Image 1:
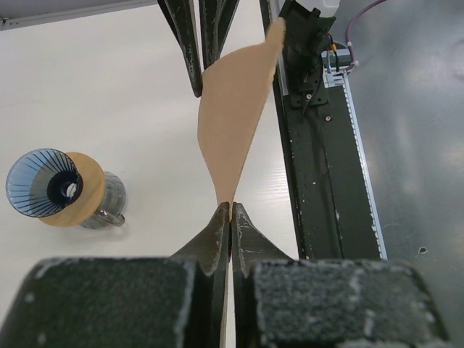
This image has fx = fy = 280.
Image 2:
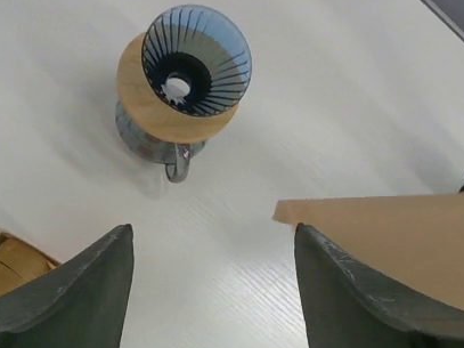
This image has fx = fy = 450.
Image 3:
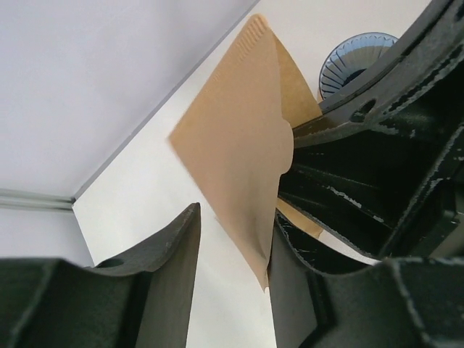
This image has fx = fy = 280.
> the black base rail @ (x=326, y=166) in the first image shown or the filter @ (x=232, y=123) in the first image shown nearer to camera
The filter
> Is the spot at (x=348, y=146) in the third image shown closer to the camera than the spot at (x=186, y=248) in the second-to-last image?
Yes
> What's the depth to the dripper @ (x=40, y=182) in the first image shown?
425 millimeters
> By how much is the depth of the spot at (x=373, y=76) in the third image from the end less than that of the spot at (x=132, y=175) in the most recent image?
109 millimeters
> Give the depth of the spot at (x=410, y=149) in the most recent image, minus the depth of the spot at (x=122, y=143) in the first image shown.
-483 millimeters
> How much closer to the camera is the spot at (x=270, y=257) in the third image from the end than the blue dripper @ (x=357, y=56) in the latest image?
254 millimeters
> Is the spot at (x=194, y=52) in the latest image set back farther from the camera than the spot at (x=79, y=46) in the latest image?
Yes
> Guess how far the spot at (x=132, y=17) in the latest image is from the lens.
496 millimeters
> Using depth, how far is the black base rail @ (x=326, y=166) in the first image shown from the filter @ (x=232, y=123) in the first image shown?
412 millimeters
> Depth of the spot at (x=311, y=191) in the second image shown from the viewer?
558 millimeters
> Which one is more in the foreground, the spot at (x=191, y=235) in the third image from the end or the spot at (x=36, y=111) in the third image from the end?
The spot at (x=191, y=235) in the third image from the end
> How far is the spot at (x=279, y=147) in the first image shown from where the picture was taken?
534 millimeters
